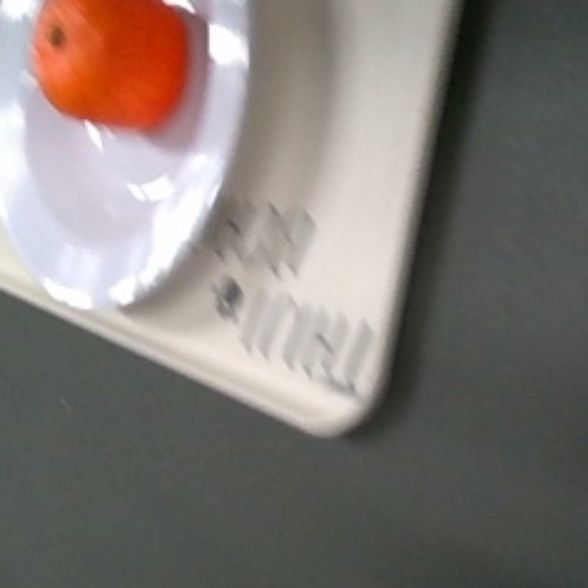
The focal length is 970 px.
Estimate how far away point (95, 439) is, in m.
0.530
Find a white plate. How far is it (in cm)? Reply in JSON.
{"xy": [100, 205], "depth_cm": 51.7}
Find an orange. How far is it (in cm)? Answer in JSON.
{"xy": [110, 51], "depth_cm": 43.2}
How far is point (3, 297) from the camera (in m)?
0.595
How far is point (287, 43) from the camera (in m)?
0.430
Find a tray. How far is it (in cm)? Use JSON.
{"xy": [282, 307], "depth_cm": 43.0}
